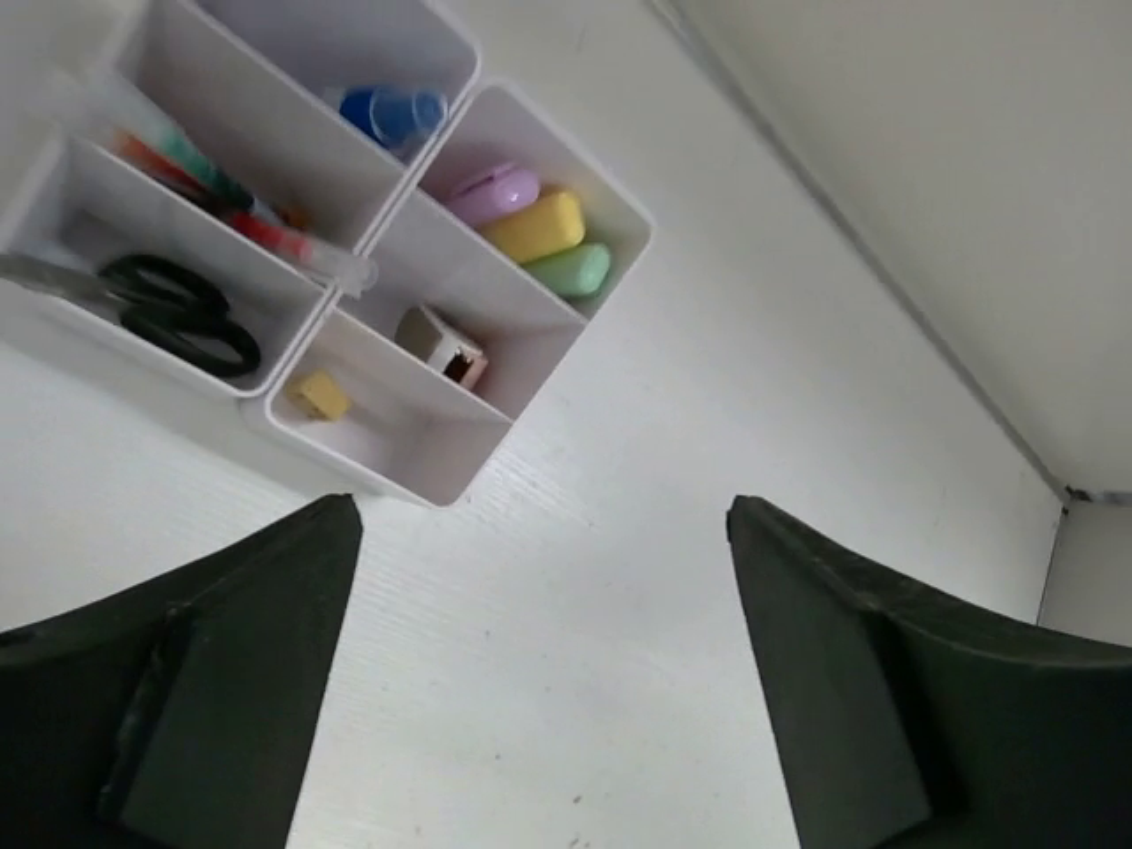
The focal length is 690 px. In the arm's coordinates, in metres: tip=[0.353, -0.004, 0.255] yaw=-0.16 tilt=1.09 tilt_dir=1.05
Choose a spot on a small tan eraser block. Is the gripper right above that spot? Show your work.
Small tan eraser block: pixel (315, 393)
Where the gripper would land: (297, 504)
Offset right in the image ≈ -0.002 m
Offset up in the image ≈ 0.050 m
Image right, in the arm's axes = (cos(yaw), sin(yaw)) = (cos(-0.16), sin(-0.16)) = (0.987, -0.159)
Image up, in the arm's axes = (-sin(yaw), cos(yaw)) = (0.159, 0.987)
Move = offset right × image right + offset up × image up = -0.002 × (0.987, -0.159) + 0.050 × (0.159, 0.987) = (0.006, 0.050) m
Target = tip + move = (0.353, -0.004) + (0.006, 0.050) = (0.359, 0.046) m
Distance to move = √(0.006² + 0.050²) = 0.050 m
Lined up (within 0.02 m)? 0.050 ≥ 0.02, so no
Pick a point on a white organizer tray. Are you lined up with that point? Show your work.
White organizer tray: pixel (237, 69)
Where the gripper would land: (297, 504)
Offset right in the image ≈ -0.049 m
Offset up in the image ≈ 0.149 m
Image right, in the arm's axes = (cos(yaw), sin(yaw)) = (cos(-0.16), sin(-0.16)) = (0.987, -0.159)
Image up, in the arm's axes = (-sin(yaw), cos(yaw)) = (0.159, 0.987)
Move = offset right × image right + offset up × image up = -0.049 × (0.987, -0.159) + 0.149 × (0.159, 0.987) = (-0.025, 0.155) m
Target = tip + move = (0.353, -0.004) + (-0.025, 0.155) = (0.328, 0.151) m
Distance to move = √((-0.025)² + 0.155²) = 0.157 m
Lined up (within 0.02 m)? 0.157 ≥ 0.02, so no
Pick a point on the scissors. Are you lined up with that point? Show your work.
Scissors: pixel (170, 308)
Where the gripper would land: (297, 504)
Offset right in the image ≈ -0.062 m
Offset up in the image ≈ 0.078 m
Image right, in the arm's axes = (cos(yaw), sin(yaw)) = (cos(-0.16), sin(-0.16)) = (0.987, -0.159)
Image up, in the arm's axes = (-sin(yaw), cos(yaw)) = (0.159, 0.987)
Move = offset right × image right + offset up × image up = -0.062 × (0.987, -0.159) + 0.078 × (0.159, 0.987) = (-0.049, 0.087) m
Target = tip + move = (0.353, -0.004) + (-0.049, 0.087) = (0.304, 0.083) m
Distance to move = √((-0.049)² + 0.087²) = 0.100 m
Lined up (within 0.02 m)? 0.100 ≥ 0.02, so no
